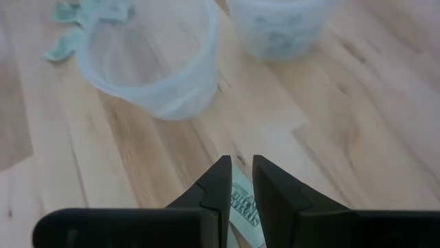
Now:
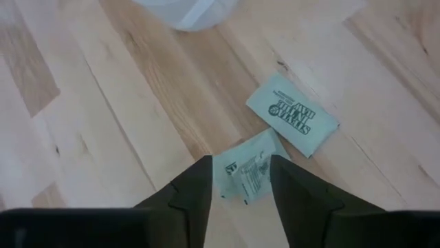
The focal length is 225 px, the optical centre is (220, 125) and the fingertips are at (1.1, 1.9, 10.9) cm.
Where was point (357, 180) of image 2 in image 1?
out of view
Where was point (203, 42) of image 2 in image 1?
[177, 131]
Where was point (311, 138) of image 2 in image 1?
[260, 231]
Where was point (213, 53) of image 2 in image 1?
[184, 141]
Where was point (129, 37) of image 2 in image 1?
[114, 116]
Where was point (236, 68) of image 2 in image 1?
[201, 157]
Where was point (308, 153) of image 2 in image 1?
[256, 245]
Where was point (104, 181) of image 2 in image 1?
out of view
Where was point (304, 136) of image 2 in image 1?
[254, 227]
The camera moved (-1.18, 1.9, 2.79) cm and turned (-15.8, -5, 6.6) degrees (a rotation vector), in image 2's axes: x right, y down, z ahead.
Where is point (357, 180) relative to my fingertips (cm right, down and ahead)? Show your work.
In image 1: out of view, so can't triangulate
Depth by eye ≈ 15.6 cm
Right of the camera = (x - centre x) * depth / focal length = (357 - 220) * 15.6 / 225 = 9.5 cm
Down from the camera = (y - centre y) * depth / focal length = (180 - 125) * 15.6 / 225 = 3.8 cm
Offset = (right, down, depth) - fingertips = (9.5, 3.8, 15.6) - (1.1, 1.9, 10.9) = (8.4, 1.9, 4.7) cm
Is that point where the fingertips would close? no
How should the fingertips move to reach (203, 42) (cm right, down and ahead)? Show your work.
In image 1: (177, 131)
Lens distortion: small
Corrected for the turn = (177, 131) rotated by (15.8, 5, -6.6) degrees = (194, 72)
Parallax in y = 72 - 42 = 30 px
Pixels from centre = 72 - 125 = -53 px
Depth = (focal length * move down - pixels from centre * move ahead) / parallax = (225 * 1.9 - (-53) * 2.79) / 30 = (427.5 - (-147.87)) / 30 = 575.37 / 30 = 19.2 cm
Right of the camera = (x - centre x) * depth / focal length = (203 - 220) * 19.2 / 225 = -1.5 cm
Down from the camera = (y - centre y) * depth / focal length = (42 - 125) * 19.2 / 225 = -7.1 cm
Offset = (right, down, depth) - fingertips = (-1.5, -7.1, 19.2) - (1.1, 1.9, 10.9) = (-2.6, -9.0, 8.3) cm
Is that point where the fingertips would close? no
